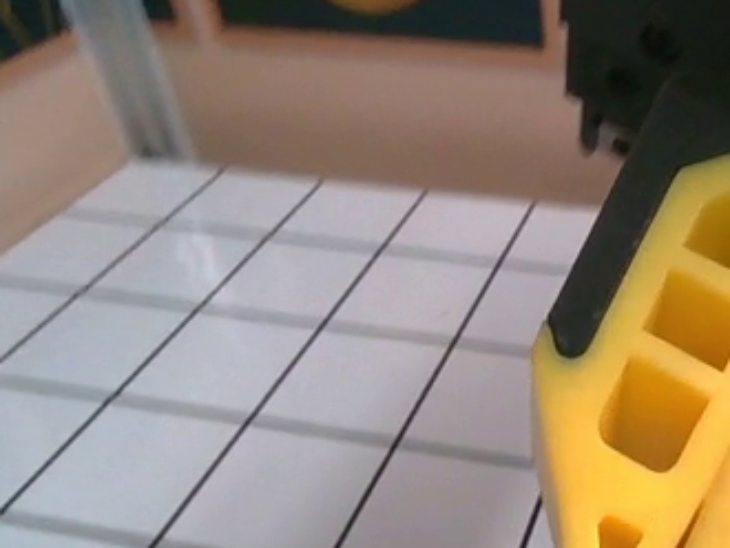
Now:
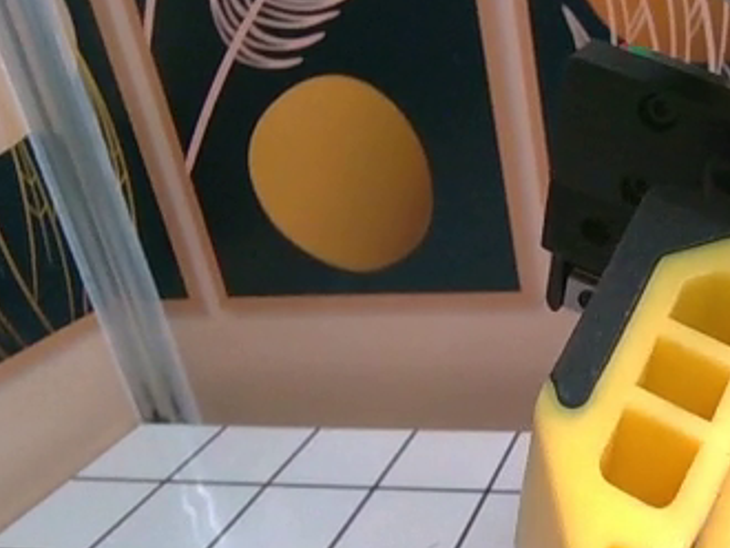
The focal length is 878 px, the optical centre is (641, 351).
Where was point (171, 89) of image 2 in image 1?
out of view
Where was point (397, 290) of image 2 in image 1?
[409, 35]
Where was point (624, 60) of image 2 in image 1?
moved
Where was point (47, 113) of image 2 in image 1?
out of view
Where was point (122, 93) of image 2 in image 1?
out of view
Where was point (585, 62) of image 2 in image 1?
moved
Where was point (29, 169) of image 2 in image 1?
out of view
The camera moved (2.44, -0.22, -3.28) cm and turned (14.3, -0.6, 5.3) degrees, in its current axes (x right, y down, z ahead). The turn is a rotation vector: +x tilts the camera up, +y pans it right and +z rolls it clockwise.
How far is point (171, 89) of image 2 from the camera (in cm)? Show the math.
Match in image 1: out of view, so can't triangulate
Depth by eye ≈ 78.0 cm
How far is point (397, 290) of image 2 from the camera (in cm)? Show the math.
Match in image 1: (409, 35)
Lens distortion: small
With the camera's turn undone = (409, 35) rotated by (-14.3, 0.6, -5.3) degrees = (414, 287)
Shift in x = 414 − 397 = 17 px
Pixels from centre = 414 − 641 = -227 px
Depth = (focal length × move right − pixels from centre × move ahead) / shift = (878 × 2.44 − (-227) × (-3.28)) / 17 = (2142.32 − 744.56) / 17 = 1397.76 / 17 = 82.2 cm
